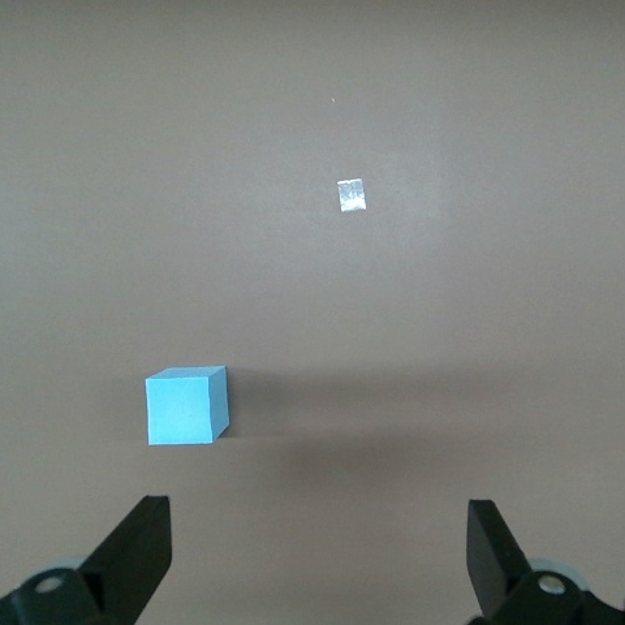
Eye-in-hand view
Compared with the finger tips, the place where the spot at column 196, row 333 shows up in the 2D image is higher.
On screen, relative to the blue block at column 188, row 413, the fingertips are lower.
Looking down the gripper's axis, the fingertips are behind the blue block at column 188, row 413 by 27.5 cm.
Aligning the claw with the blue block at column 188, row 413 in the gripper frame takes 13.5 cm left and 4.6 cm down.
